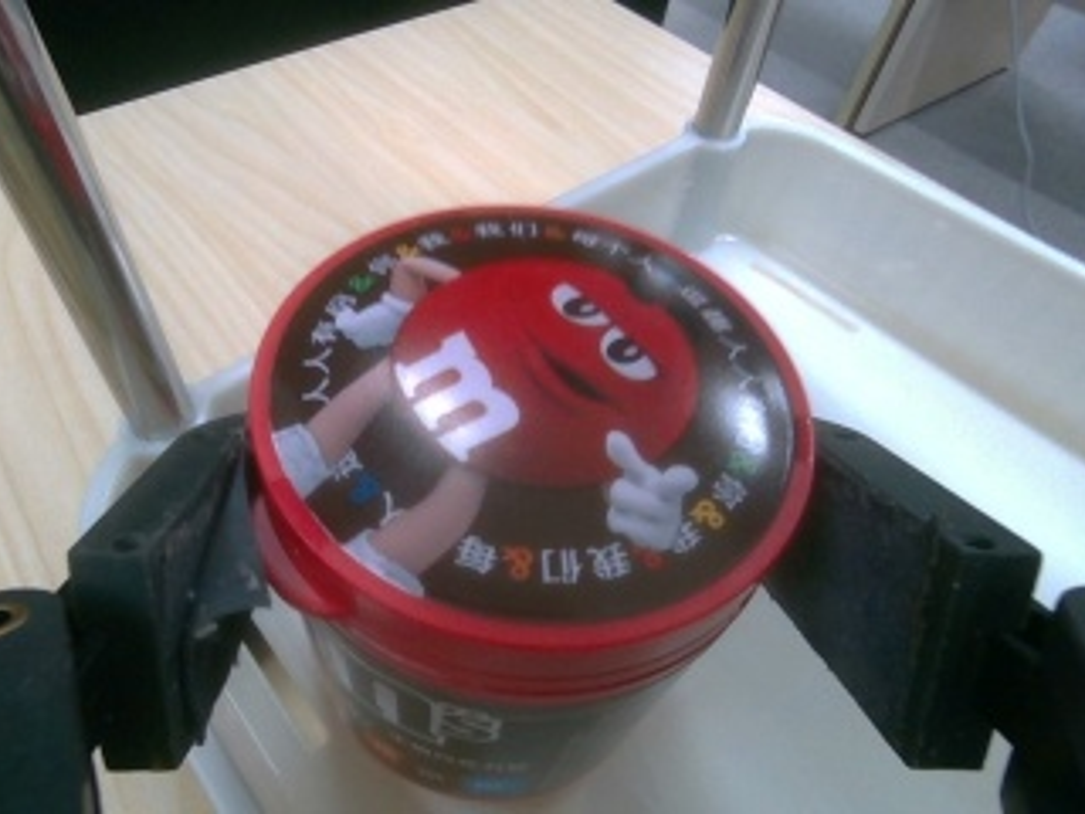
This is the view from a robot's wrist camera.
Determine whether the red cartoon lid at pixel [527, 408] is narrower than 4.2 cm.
no
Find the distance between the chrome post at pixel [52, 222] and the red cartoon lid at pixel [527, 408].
6.9 cm or so.
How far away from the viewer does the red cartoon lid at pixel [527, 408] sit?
Around 8.1 cm.
